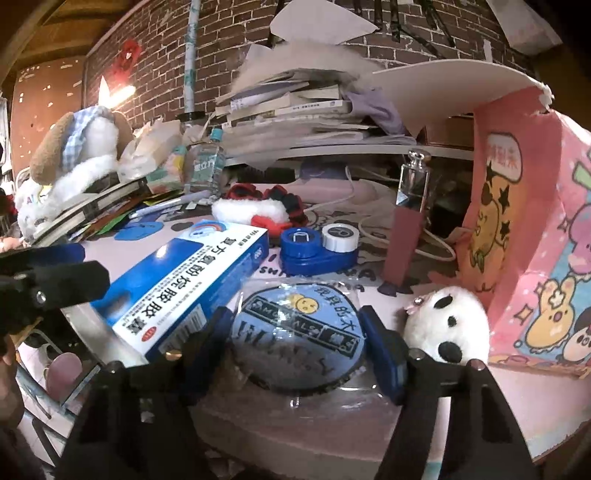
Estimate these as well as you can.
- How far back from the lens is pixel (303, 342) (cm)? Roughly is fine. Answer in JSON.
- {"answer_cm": 9}
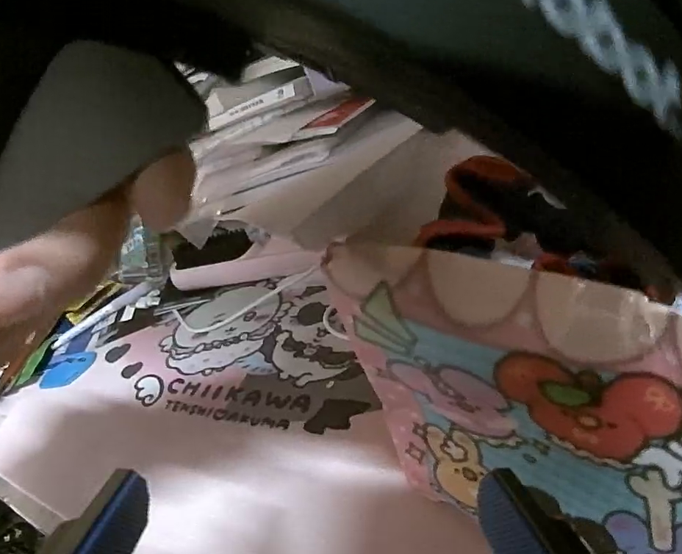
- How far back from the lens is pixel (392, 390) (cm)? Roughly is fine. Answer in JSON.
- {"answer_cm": 15}
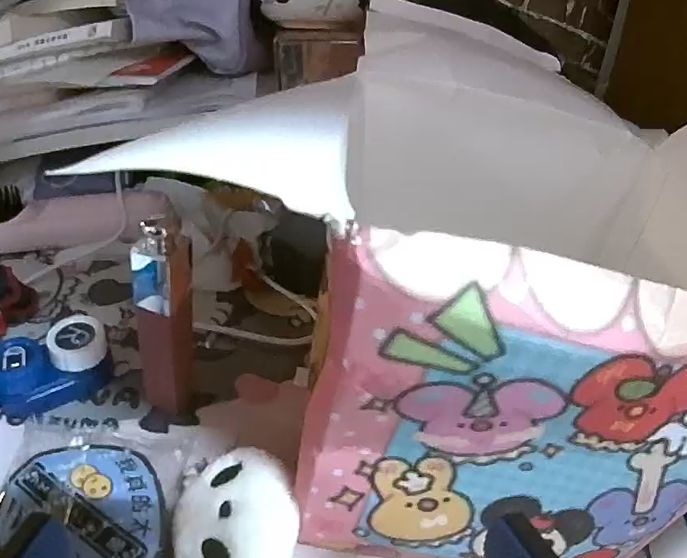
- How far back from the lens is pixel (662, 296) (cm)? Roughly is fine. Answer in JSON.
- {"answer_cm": 9}
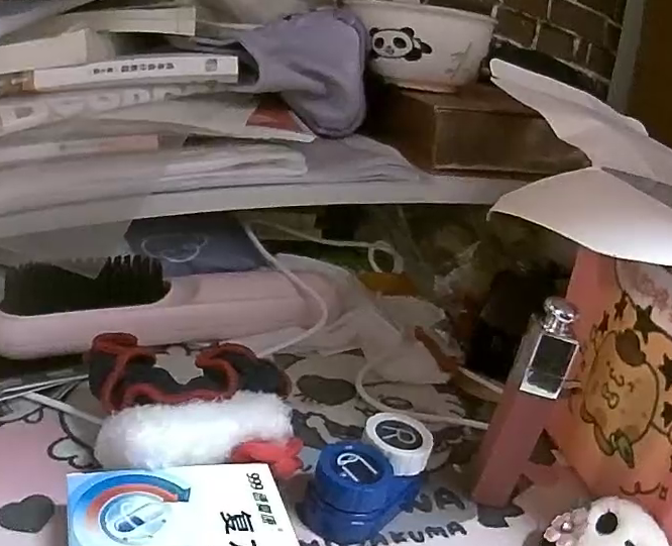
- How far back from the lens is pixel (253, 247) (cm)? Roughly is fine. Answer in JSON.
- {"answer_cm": 37}
